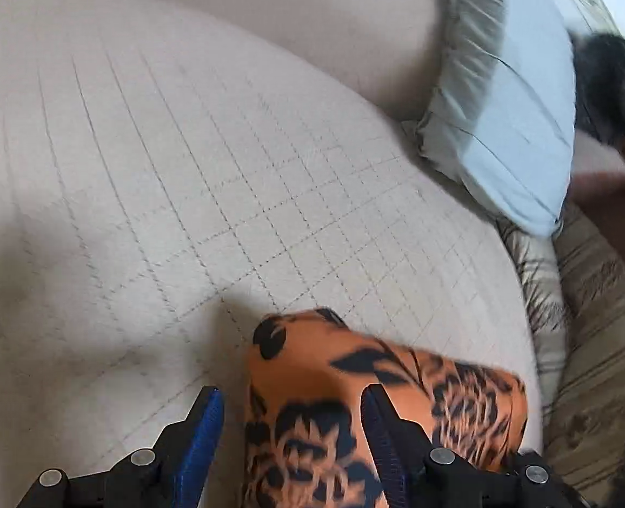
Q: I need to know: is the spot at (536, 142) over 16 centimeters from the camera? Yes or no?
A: Yes.
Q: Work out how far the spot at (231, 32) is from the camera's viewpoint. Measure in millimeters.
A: 349
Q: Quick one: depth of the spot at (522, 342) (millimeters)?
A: 453
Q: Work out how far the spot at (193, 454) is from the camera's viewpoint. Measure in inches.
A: 2.7
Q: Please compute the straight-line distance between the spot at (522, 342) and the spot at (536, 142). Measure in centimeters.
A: 31.2
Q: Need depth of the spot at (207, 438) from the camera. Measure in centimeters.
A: 8.3
